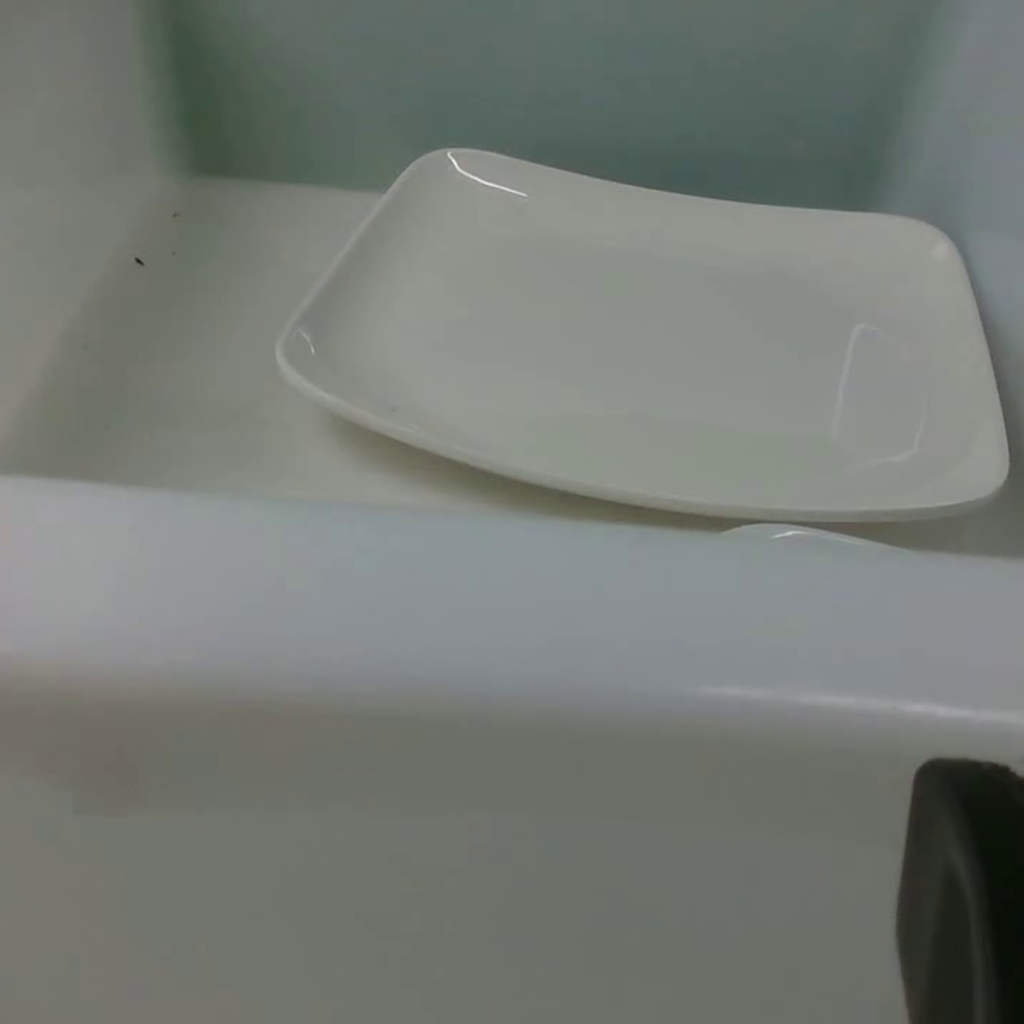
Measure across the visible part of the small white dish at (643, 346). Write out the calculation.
Actual size ~ 24.6 cm
Edges: (314, 290), (997, 397)
Size in pixels = sqrt((997 - 314)**2 + (397 - 290)**2) = 691 px
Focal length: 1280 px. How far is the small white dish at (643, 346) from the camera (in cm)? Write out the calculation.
Depth = focal length * actual size / size in pixels = 1280 * 24.6 / 691 = 45.6 cm
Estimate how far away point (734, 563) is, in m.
0.14
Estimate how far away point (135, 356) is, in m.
0.45
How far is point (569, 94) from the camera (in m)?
0.56
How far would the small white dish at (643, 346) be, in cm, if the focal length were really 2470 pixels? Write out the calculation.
Depth = focal length * actual size / size in pixels = 2470 * 24.6 / 691 = 87.9 cm
